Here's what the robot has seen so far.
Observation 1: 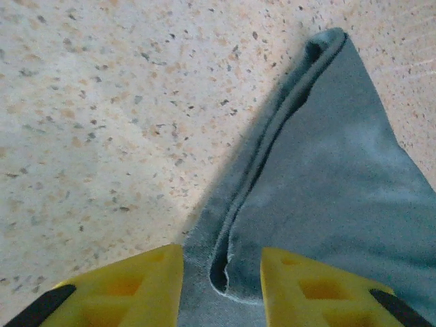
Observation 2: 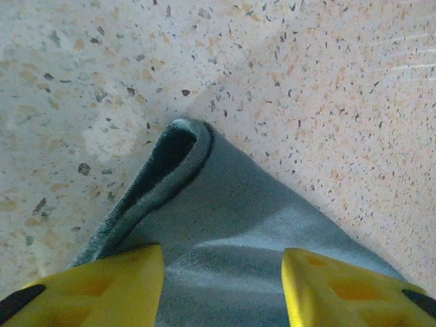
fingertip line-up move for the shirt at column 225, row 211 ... 0.1 centimetres right / 0.8 centimetres up.
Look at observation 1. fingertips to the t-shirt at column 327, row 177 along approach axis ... 7.0 centimetres.
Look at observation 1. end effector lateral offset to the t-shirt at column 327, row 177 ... 6.3 centimetres right.
